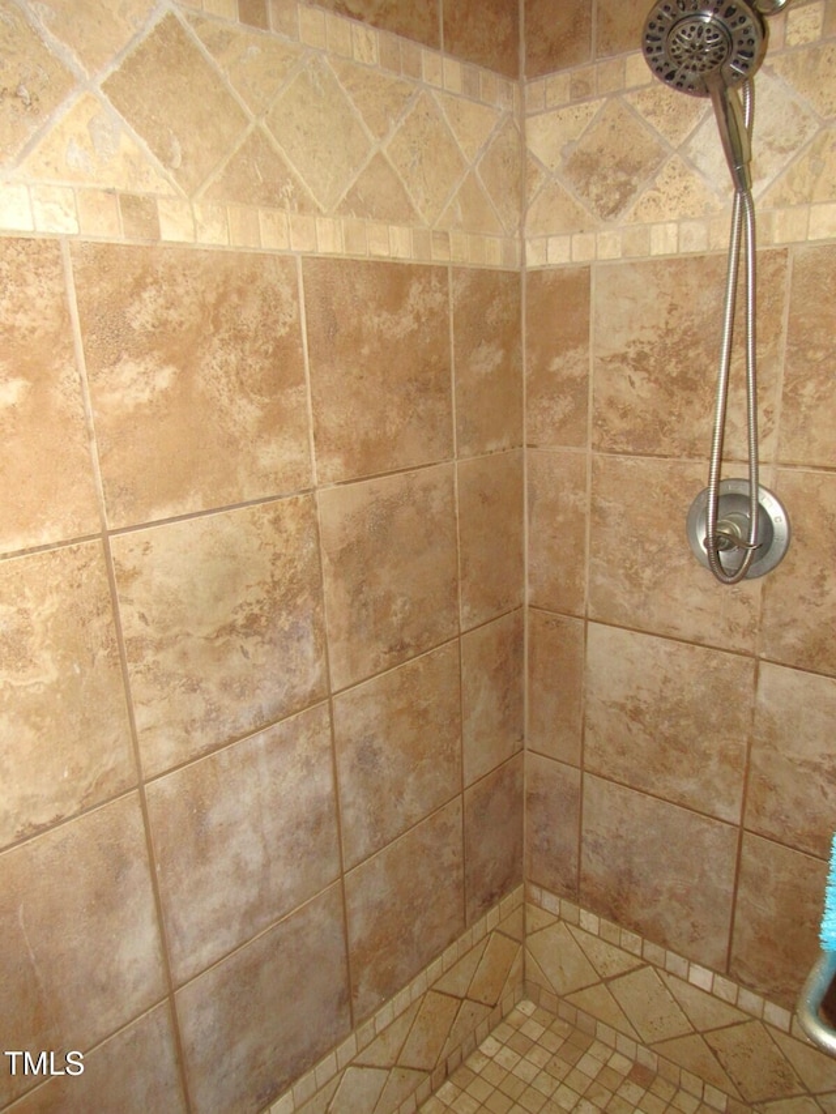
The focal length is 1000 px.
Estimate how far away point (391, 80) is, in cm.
145.5
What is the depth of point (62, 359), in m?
1.167
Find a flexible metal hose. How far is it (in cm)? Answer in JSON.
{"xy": [721, 387], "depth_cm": 147.1}
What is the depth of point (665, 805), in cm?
178.6
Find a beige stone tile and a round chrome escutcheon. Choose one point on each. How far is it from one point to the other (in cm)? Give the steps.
Beige stone tile: pixel (193, 378), depth ≈ 128.1 cm
Round chrome escutcheon: pixel (739, 526), depth ≈ 157.5 cm
Gap across the image ≈ 81.7 cm
Depth gap = 157.5 - 128.1 = 29.4 cm
Straight-line distance = √(gap across the image² + depth gap²) = √(81.7² + 29.4²) = 86.8 cm
